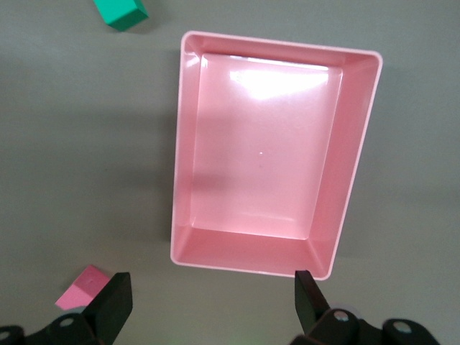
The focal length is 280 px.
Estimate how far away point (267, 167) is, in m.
0.47
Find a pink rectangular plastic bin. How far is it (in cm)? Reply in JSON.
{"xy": [274, 114], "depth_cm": 44.3}
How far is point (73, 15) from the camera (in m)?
0.41
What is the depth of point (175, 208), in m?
0.40
